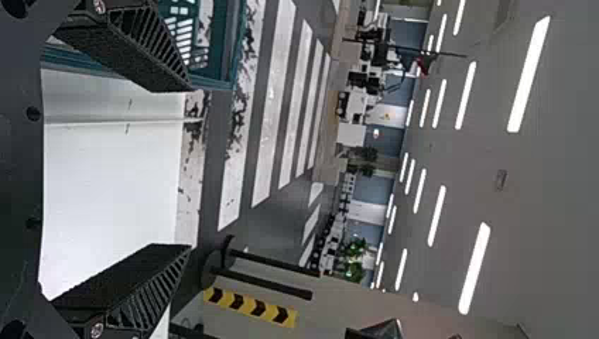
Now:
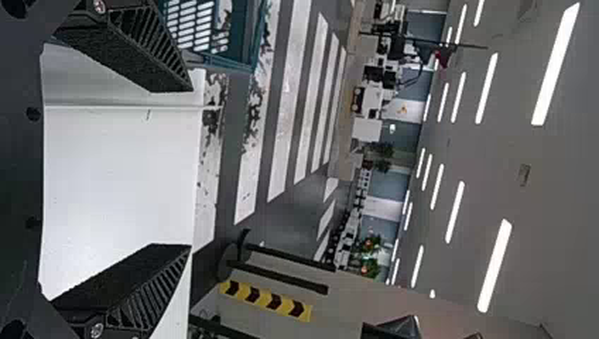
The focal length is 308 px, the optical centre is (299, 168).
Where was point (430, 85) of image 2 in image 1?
[412, 91]
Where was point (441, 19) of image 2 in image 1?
[422, 27]
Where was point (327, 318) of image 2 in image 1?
[311, 324]
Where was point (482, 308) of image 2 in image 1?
[463, 310]
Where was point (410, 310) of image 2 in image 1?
[392, 313]
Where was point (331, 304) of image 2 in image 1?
[315, 309]
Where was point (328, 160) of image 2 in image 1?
[313, 165]
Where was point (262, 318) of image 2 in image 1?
[246, 325]
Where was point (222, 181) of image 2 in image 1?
[205, 187]
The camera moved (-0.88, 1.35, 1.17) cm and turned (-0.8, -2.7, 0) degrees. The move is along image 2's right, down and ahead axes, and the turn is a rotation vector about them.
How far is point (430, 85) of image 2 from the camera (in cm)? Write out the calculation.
In image 1: (412, 91)
Lens distortion: small
Without the rotation = (412, 91) rotated by (0.8, 2.7, 0) degrees = (429, 85)
Parallax in x = 429 - 430 = -1 px, too small to triangulate
Depth by eye ≈ 1260.2 cm
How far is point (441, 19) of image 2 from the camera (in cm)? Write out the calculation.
In image 1: (422, 27)
Lens distortion: small
Without the rotation = (422, 27) rotated by (0.8, 2.7, 0) degrees = (440, 19)
Parallax in x = 440 - 441 = -1 px, too small to triangulate
Depth by eye ≈ 1218.4 cm
